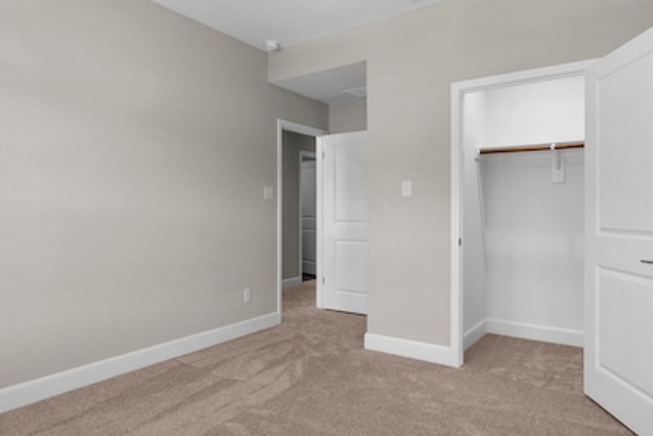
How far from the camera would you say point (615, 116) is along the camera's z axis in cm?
254

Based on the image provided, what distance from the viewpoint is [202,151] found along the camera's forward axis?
3.71 metres

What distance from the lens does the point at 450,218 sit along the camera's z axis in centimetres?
342

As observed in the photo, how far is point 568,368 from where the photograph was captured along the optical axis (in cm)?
340

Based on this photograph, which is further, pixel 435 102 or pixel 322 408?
pixel 435 102

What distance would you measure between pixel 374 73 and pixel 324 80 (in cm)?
77

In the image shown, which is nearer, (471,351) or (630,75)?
(630,75)

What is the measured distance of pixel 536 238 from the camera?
4.13 m

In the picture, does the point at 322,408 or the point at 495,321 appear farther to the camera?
the point at 495,321

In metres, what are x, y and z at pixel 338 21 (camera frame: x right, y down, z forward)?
(0.09, -1.65, 3.71)

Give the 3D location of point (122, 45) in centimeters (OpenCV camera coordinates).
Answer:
(-147, -125, 307)

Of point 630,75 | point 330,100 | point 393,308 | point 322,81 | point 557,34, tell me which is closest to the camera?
point 630,75

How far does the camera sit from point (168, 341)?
344 cm

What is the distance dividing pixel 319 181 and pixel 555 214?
2.39 m

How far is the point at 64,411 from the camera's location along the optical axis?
8.24ft

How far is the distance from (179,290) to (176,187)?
32.8 inches

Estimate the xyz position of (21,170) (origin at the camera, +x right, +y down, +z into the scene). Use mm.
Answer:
(-1831, -286, 2533)

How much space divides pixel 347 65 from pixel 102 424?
3.22 m

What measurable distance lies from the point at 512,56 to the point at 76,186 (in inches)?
122

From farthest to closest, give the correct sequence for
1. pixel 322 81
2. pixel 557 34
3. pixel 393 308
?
pixel 322 81 > pixel 393 308 > pixel 557 34

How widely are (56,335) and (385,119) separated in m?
2.86

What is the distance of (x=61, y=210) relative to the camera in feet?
9.00

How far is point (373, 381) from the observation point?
3.11 m
